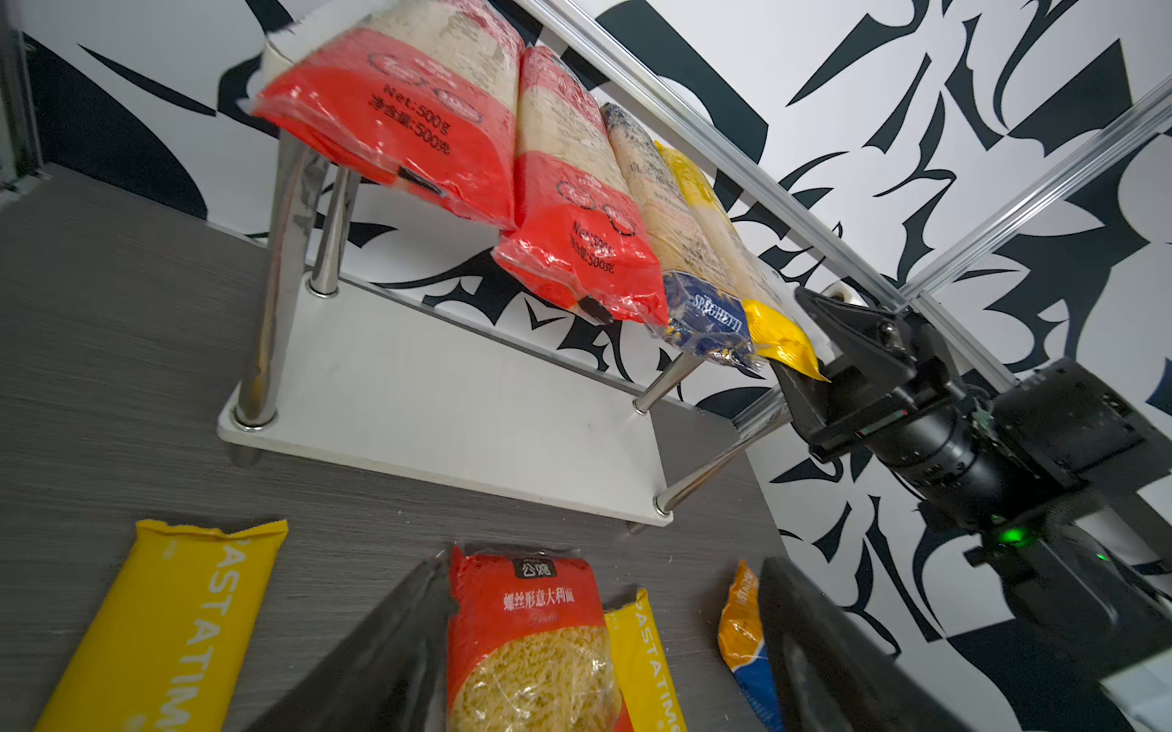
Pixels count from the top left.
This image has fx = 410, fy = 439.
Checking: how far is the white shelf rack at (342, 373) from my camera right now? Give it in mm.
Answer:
In this image, the depth of the white shelf rack at (342, 373) is roughly 408 millimetres.
